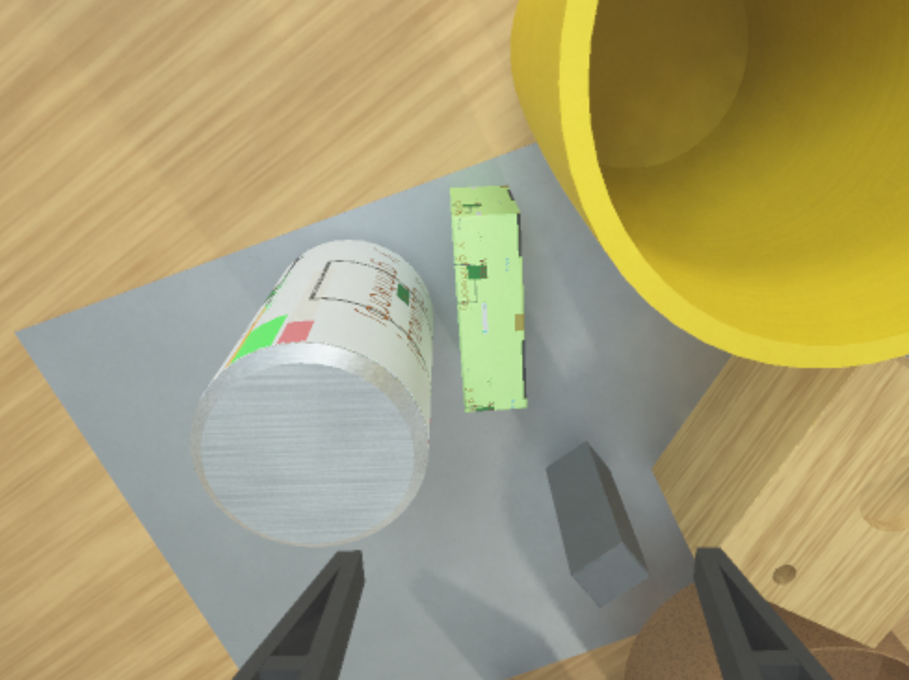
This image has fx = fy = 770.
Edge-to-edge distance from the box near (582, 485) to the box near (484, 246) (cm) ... 5.6
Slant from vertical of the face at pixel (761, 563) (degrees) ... 90
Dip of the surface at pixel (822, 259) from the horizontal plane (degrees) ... 89
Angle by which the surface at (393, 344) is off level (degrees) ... 90
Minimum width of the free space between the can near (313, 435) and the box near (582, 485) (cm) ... 8.2
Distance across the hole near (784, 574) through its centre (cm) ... 1.0
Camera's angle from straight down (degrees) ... 21
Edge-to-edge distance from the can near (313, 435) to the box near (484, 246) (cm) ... 1.1
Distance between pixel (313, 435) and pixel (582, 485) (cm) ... 15.1
